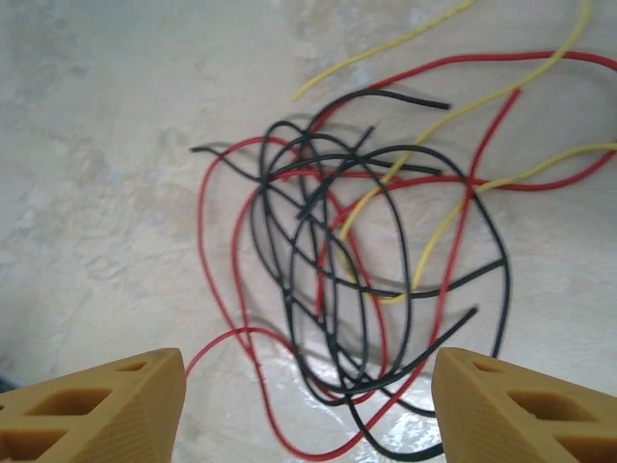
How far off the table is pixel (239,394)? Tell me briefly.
Its height is 0.0cm.
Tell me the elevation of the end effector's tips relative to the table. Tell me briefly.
I'd estimate 13.6cm.
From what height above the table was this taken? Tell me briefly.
The camera is at 22.2cm.
